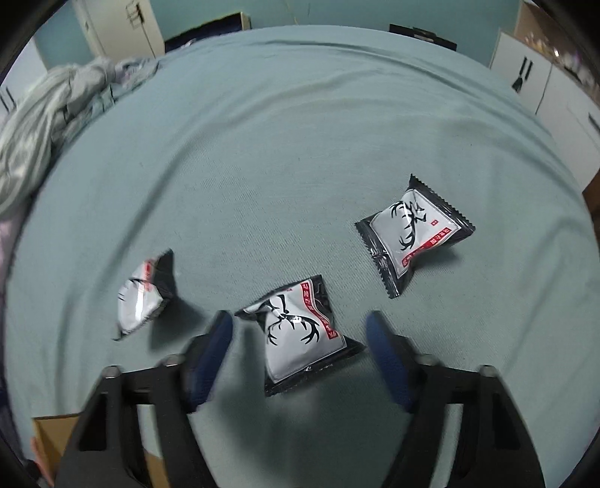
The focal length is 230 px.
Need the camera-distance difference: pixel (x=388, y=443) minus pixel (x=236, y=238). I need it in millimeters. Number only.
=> -52
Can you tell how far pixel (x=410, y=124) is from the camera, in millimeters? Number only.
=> 171
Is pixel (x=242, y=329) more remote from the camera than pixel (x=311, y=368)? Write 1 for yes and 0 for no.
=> 1
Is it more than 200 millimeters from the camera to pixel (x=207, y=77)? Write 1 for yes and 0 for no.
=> 1
